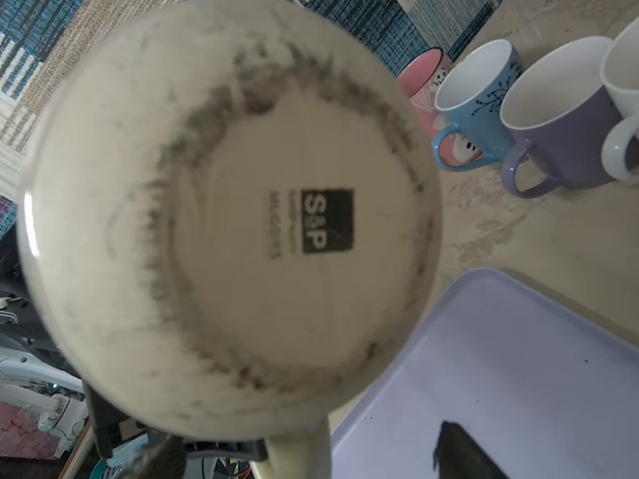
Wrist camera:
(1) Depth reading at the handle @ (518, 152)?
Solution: Approx. 30.0 cm.
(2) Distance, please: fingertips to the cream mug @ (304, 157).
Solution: Approx. 7.1 cm.
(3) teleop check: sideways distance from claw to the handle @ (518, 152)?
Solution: 17.6 cm to the right.
